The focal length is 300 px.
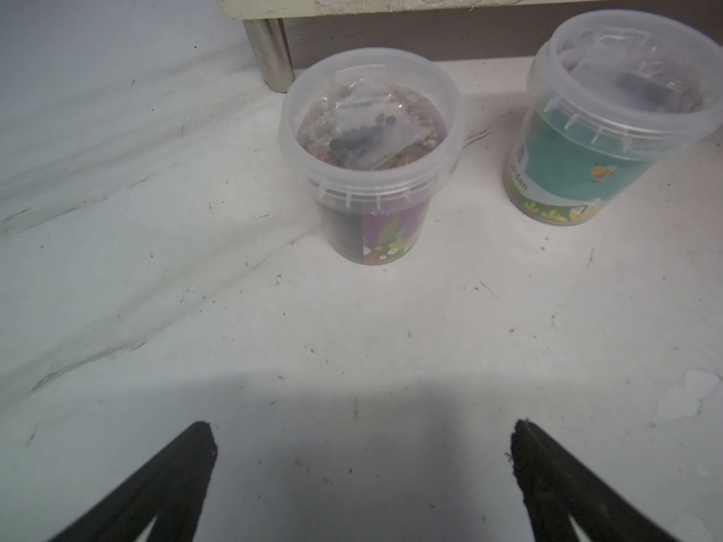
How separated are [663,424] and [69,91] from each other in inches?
15.87

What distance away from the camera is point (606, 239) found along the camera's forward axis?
156 mm

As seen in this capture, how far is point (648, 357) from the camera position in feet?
0.428

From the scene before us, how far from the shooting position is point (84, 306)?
0.507ft

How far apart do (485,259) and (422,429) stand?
82 millimetres

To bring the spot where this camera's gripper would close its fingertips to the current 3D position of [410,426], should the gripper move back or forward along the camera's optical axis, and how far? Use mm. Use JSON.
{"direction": "forward", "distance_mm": 29}

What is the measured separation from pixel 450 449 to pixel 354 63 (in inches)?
5.90

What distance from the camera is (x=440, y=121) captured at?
0.110 metres

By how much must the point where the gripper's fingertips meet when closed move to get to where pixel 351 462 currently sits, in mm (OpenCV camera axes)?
(-5, 21, 25)

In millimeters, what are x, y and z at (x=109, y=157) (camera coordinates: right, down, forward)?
(-163, -69, 199)

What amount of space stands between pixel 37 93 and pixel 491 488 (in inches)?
14.77

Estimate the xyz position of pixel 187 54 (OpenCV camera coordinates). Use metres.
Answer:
(-0.139, -0.163, 0.244)

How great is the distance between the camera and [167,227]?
0.566ft

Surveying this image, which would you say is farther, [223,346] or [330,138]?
[223,346]

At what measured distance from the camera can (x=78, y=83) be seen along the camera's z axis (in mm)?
235

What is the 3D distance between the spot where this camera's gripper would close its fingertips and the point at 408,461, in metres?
0.035

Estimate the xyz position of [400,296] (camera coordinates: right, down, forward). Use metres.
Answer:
(0.019, 0.011, 0.148)

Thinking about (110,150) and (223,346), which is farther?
(110,150)

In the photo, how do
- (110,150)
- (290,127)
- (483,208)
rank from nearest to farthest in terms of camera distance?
(290,127) → (483,208) → (110,150)

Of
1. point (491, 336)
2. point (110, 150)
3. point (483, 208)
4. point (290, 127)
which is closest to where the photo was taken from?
point (290, 127)

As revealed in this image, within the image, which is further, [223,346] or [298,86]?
[223,346]

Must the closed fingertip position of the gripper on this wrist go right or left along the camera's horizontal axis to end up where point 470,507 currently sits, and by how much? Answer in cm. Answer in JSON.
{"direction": "right", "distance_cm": 3.8}

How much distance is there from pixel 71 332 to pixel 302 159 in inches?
5.58

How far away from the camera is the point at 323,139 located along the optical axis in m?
0.114

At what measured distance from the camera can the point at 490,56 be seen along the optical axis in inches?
8.60

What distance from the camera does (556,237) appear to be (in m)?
0.158

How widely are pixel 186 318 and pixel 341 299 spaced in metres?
0.075
